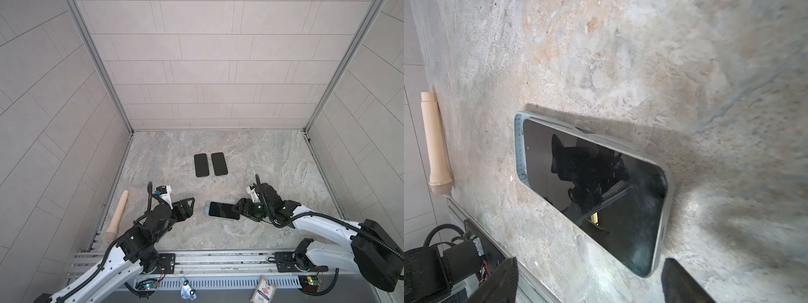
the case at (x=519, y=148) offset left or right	Left: 0.069 metres
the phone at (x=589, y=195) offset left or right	Right: 0.004 metres
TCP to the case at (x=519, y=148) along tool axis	0.136 metres
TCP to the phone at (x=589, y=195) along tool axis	0.056 metres
